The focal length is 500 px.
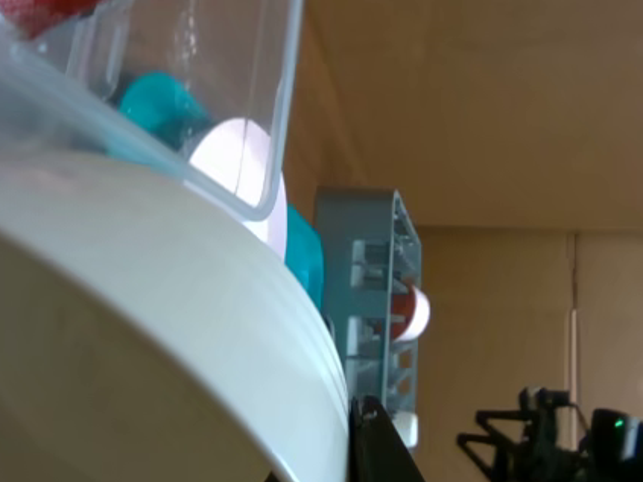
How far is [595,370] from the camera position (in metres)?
1.039

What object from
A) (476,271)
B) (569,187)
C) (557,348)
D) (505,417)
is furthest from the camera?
(476,271)

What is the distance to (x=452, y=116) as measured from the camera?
77.2cm

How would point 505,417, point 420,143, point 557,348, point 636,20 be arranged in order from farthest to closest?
1. point 557,348
2. point 420,143
3. point 505,417
4. point 636,20

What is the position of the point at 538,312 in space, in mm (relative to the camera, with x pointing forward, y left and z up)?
(1111, -502, -165)

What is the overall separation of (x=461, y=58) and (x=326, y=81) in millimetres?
181

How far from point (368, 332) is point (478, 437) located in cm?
23.6

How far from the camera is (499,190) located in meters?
1.009

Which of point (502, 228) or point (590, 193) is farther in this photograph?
point (502, 228)

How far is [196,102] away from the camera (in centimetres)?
31.9

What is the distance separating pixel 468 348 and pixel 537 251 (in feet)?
0.930

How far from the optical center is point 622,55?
0.591 metres

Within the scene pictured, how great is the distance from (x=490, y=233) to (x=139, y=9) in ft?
3.511

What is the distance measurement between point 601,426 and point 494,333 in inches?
20.17

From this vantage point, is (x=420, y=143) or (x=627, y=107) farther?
(x=420, y=143)

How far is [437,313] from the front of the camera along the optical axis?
118.4 cm

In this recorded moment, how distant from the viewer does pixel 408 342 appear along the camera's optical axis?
1.008 meters

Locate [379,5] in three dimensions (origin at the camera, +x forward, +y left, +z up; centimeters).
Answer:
(57.5, -6.8, 27.7)

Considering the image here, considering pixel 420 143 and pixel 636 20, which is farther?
pixel 420 143

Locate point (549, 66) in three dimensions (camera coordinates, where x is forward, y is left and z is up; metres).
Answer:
(0.629, -0.299, 0.229)

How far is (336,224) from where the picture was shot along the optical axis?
0.636 m

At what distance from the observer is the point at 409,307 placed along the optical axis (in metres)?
0.898

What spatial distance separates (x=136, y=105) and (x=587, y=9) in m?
0.513
